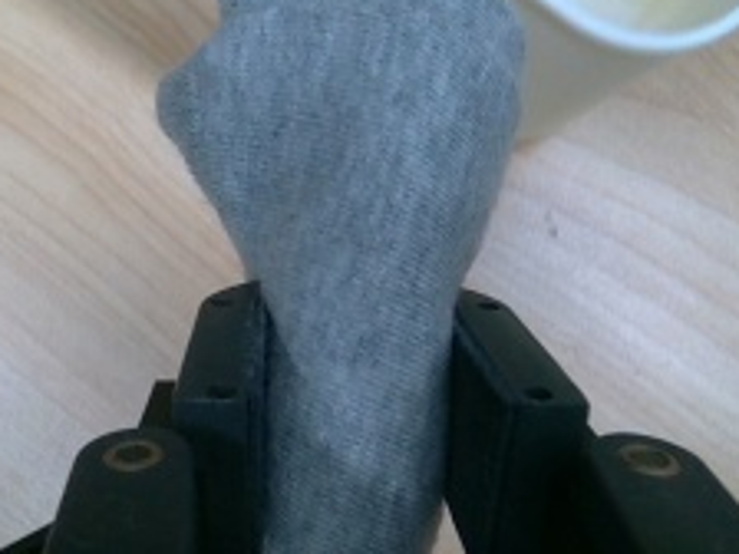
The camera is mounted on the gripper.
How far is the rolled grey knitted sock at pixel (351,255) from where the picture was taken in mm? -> 89 mm.
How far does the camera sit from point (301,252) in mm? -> 91 mm.
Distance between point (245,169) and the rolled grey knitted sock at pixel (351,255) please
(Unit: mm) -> 19 mm.
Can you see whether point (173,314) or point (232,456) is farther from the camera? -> Point (173,314).
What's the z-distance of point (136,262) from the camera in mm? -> 192 mm.
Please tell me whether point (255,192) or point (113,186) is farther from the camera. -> Point (113,186).
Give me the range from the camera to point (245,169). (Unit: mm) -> 94 mm.
